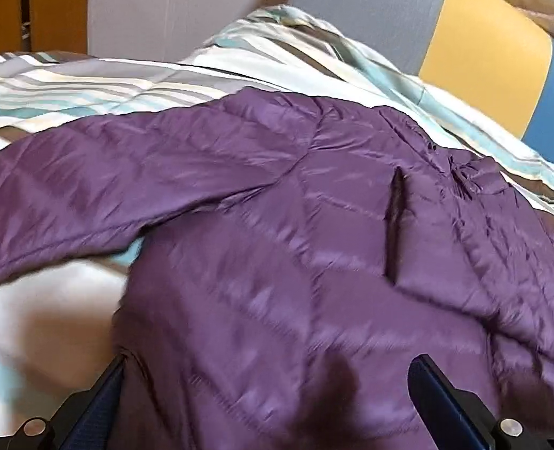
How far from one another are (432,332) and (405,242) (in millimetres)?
60

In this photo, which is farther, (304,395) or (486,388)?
(486,388)

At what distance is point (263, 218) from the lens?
0.621 feet

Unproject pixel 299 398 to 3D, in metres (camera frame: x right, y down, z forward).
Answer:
(0.010, 0.074, 0.127)

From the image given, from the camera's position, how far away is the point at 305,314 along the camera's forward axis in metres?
0.156

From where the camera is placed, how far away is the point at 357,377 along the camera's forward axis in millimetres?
139

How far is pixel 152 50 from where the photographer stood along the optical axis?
120.0 centimetres

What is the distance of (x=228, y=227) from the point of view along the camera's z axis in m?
0.176

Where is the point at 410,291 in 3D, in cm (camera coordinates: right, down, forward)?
(8.0, 3.8, 18.2)

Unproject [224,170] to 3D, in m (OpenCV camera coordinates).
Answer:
(-0.031, -0.034, 0.198)

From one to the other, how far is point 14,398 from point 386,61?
87.3cm

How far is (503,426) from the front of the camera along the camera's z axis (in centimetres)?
5.7

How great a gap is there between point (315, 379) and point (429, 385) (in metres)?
0.061

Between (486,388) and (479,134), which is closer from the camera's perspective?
(486,388)

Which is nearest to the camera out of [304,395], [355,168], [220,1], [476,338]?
[304,395]

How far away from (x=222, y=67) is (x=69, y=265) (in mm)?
360

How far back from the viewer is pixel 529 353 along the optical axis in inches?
6.93

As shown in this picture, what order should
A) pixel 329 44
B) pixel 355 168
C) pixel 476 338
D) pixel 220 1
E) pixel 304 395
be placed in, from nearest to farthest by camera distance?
pixel 304 395
pixel 476 338
pixel 355 168
pixel 329 44
pixel 220 1

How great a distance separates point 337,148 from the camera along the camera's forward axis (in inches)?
10.40

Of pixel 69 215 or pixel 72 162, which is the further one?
pixel 72 162

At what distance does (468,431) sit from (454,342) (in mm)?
123

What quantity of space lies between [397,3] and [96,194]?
2.816 feet

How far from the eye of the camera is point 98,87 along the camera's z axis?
30.5 cm
